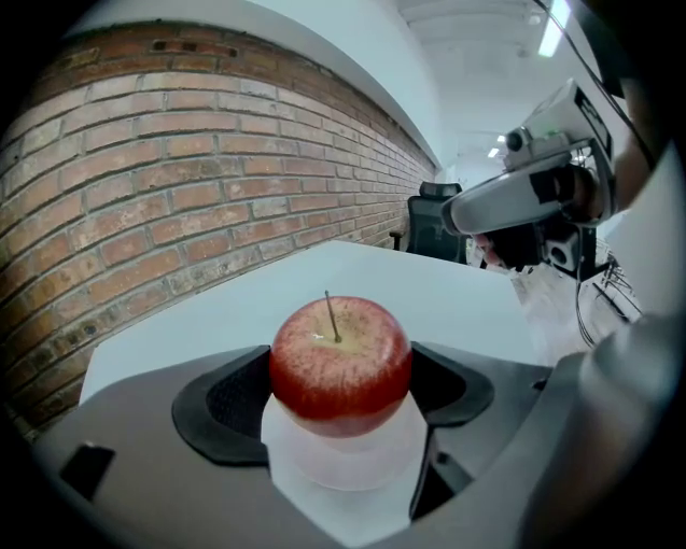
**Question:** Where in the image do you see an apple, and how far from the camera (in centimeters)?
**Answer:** (339, 367), 6.4 centimeters

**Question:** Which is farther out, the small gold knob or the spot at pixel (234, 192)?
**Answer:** There isn't a small gold knob in this view.

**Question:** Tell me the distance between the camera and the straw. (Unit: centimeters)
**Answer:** I'd need a view that shows the straw, and this one doesn't.

